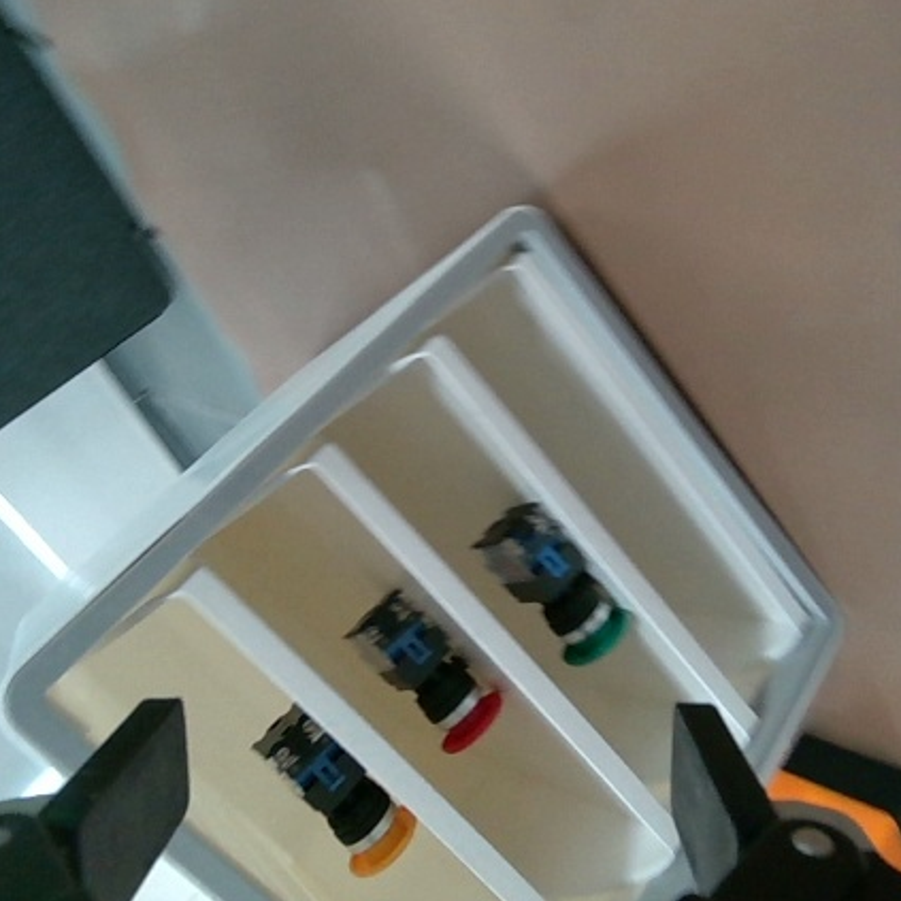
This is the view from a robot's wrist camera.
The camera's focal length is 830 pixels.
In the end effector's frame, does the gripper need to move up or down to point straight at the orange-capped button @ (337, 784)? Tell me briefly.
Move the gripper down.
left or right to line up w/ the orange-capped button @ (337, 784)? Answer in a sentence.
To line up with the orange-capped button @ (337, 784), the gripper must shift left.
